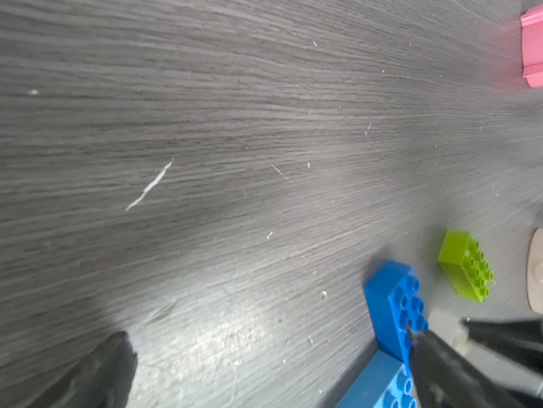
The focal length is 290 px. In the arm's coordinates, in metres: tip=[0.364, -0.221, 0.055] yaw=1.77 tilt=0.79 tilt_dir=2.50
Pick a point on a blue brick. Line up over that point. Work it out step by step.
Blue brick: pixel (391, 290)
Going straight down, the gripper lands at: (215, 312)
Offset right in the image ≈ 0.110 m
Offset up in the image ≈ -0.008 m (measured in the arm's xy plane; from this camera angle, the point appears above the landing spot)
Image right, in the arm's axes = (cos(yaw), sin(yaw)) = (cos(1.77), sin(1.77)) = (-0.198, 0.980)
Image up, in the arm's axes = (-sin(yaw), cos(yaw)) = (-0.980, -0.198)
Move = offset right × image right + offset up × image up = 0.110 × (-0.198, 0.980) + (-0.008) × (-0.980, -0.198) = (-0.014, 0.109) m
Target = tip + move = (0.364, -0.221) + (-0.014, 0.109) = (0.350, -0.112) m
Length of the move = √((-0.014)² + 0.109²) = 0.110 m
Lined up to begin with (within 0.02 m)? 0.110 ≥ 0.02, so no
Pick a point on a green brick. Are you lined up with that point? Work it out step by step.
Green brick: pixel (466, 267)
Going straight down, the gripper lands at: (215, 312)
Offset right in the image ≈ 0.212 m
Offset up in the image ≈ -0.009 m (measured in the arm's xy plane; from this camera angle, the point appears above the landing spot)
Image right, in the arm's axes = (cos(yaw), sin(yaw)) = (cos(1.77), sin(1.77)) = (-0.198, 0.980)
Image up, in the arm's axes = (-sin(yaw), cos(yaw)) = (-0.980, -0.198)
Move = offset right × image right + offset up × image up = 0.212 × (-0.198, 0.980) + (-0.009) × (-0.980, -0.198) = (-0.033, 0.210) m
Target = tip + move = (0.364, -0.221) + (-0.033, 0.210) = (0.331, -0.011) m
Length of the move = √((-0.033)² + 0.210²) = 0.213 m
Lined up (within 0.02 m)? 0.213 ≥ 0.02, so no
